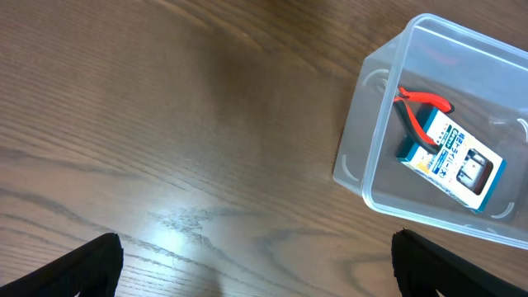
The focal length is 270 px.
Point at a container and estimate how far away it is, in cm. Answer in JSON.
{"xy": [442, 60], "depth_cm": 30.4}
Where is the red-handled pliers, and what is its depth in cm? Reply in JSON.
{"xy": [426, 98], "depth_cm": 33.9}
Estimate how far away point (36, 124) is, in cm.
27.0
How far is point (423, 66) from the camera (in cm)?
33.2
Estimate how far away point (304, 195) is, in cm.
32.6
